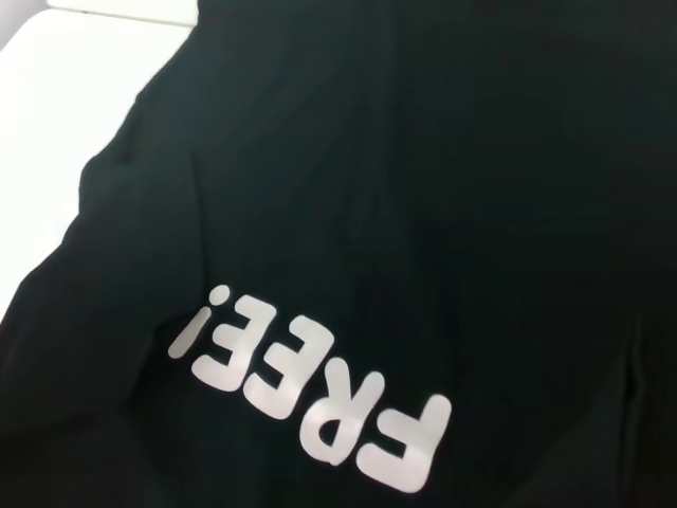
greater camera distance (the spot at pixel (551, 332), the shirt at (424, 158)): The shirt at (424, 158)
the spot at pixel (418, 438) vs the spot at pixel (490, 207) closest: The spot at pixel (418, 438)
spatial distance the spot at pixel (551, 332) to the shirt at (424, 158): 0.130 m
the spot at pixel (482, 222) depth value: 0.339 m
